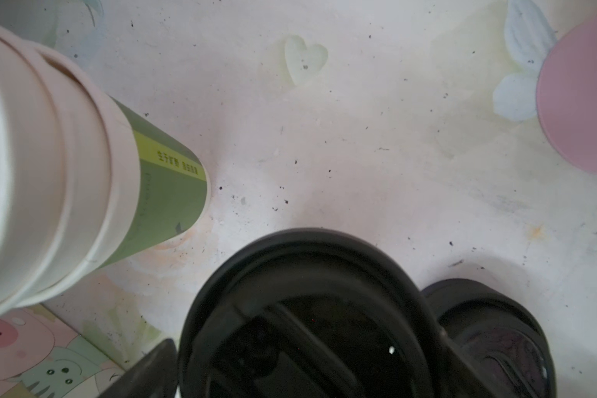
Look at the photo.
[request] Horizontally speaking, is the loose black lid at pixel (498, 341) right of the tool tip? Reply YES or NO.
[reply] YES
[request] Please tell me the depth of the loose black lid at pixel (498, 341) as seen from the camera.
[reply] 15.2 cm
